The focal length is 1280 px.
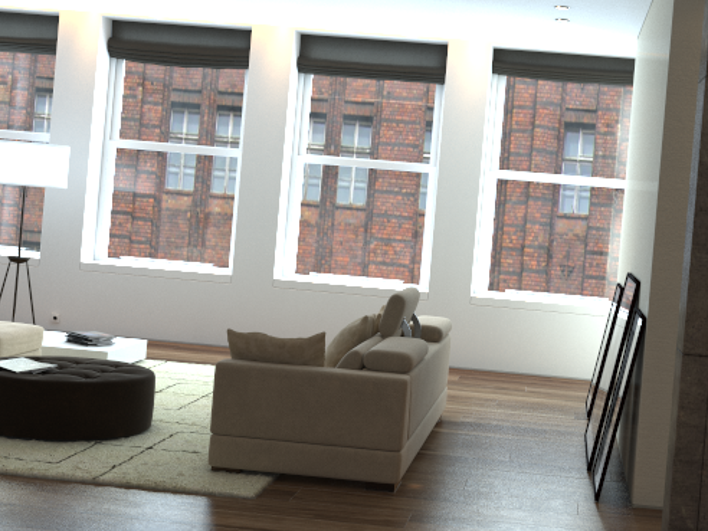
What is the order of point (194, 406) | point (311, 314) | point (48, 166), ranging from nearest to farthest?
point (194, 406) → point (48, 166) → point (311, 314)

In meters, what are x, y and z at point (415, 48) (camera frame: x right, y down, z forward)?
(0.58, -2.05, 11.98)

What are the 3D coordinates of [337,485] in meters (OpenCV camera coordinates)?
(-0.08, 1.13, 6.68)

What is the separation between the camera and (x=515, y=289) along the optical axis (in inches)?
471

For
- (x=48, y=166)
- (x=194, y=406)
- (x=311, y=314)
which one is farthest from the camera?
(x=311, y=314)

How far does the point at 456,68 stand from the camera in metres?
11.6

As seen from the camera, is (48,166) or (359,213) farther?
(359,213)

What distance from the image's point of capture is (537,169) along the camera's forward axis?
39.1 ft

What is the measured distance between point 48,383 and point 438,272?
518 cm

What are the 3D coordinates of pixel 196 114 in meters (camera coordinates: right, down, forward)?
(-1.51, -1.46, 12.44)

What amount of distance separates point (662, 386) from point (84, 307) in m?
7.08

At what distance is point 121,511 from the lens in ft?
19.4

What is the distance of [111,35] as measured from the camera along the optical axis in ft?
40.9

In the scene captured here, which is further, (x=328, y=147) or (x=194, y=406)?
(x=328, y=147)

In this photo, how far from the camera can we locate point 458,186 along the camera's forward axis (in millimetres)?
11680

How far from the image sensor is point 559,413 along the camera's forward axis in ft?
31.2

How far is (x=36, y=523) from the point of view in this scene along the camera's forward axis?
222 inches

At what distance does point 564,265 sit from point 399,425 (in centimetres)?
565

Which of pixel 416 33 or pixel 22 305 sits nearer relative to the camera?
pixel 416 33

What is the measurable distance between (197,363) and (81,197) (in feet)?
7.76

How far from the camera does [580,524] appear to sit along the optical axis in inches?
243

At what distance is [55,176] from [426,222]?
11.0ft

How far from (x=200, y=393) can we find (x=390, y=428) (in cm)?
293
